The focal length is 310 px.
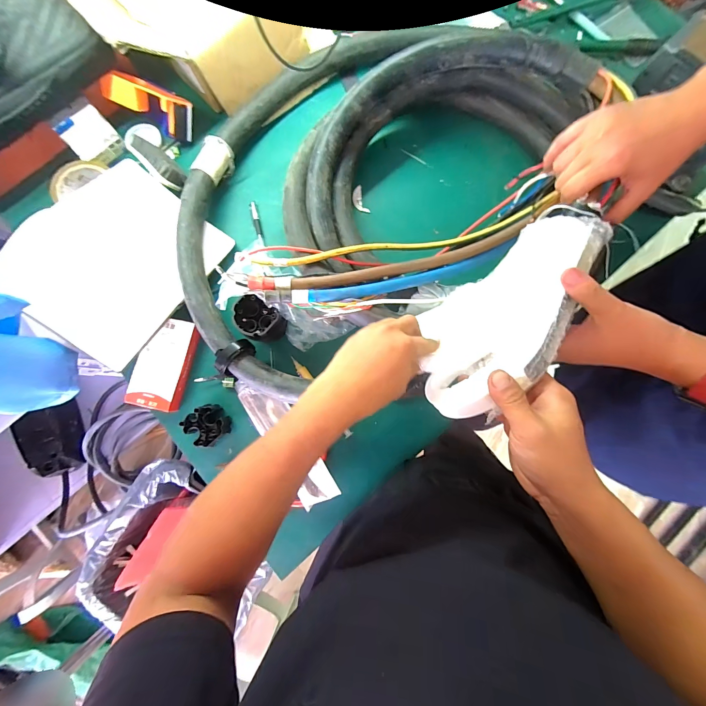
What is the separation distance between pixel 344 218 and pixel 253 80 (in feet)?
1.04

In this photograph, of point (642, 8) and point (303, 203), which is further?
point (642, 8)

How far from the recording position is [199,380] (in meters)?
0.51

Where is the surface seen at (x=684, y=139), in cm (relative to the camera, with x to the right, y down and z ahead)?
(33.6, -21.7, 31.7)

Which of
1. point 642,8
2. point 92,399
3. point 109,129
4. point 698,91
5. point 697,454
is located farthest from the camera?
point 92,399

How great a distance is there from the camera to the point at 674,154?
0.33 meters

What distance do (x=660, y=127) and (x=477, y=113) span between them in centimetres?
33.7

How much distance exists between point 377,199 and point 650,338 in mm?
447

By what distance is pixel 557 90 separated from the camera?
49.1 cm

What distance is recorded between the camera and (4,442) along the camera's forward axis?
3.583 feet

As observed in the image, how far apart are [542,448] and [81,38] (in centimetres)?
81.7

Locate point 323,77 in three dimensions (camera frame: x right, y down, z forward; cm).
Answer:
(-5.6, -51.7, 58.6)

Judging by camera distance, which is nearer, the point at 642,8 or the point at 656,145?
the point at 656,145

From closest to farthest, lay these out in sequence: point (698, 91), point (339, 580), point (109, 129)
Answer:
point (339, 580)
point (698, 91)
point (109, 129)

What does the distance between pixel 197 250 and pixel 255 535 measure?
0.44 meters

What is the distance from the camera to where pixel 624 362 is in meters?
0.31

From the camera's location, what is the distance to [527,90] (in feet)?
1.69

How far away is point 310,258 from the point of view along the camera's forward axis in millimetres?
448

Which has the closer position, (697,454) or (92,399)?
(697,454)

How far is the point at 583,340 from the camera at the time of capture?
1.065 ft

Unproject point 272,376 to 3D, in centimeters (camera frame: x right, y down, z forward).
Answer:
(-11.4, 3.4, 44.3)

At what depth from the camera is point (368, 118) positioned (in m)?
0.51

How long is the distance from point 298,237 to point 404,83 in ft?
1.04
